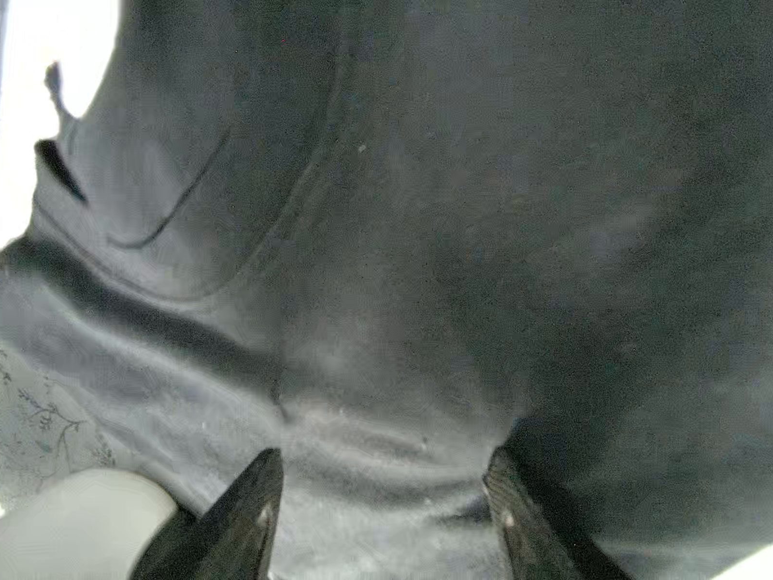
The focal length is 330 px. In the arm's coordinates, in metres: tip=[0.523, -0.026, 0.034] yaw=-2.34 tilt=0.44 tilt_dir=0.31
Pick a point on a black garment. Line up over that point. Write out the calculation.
Black garment: at (415, 226)
Spot straight below the gripper: (398, 440)
Gap right in the image ≈ 0.005 m
Gap up in the image ≈ 0.065 m
Image right, in the arm's axes = (cos(yaw), sin(yaw)) = (cos(-2.34), sin(-2.34)) = (-0.696, -0.718)
Image up, in the arm's axes = (-sin(yaw), cos(yaw)) = (0.718, -0.696)
Move = gap right · image right + gap up · image up = 0.005 · (-0.696, -0.718) + 0.065 · (0.718, -0.696) = (0.043, -0.049) m
Goal = tip + move = (0.523, -0.026) + (0.043, -0.049) = (0.566, -0.075) m
Distance to move = √(0.043² + (-0.049)²) = 0.065 m
Lined up to begin with (within 0.02 m)? 0.065 ≥ 0.02, so no
